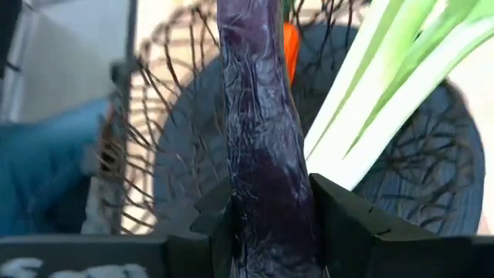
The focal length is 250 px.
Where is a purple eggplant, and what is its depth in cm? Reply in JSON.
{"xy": [258, 131], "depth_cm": 8.3}
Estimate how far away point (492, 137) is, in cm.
25.4
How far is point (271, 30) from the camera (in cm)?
8.6
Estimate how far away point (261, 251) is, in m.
0.082
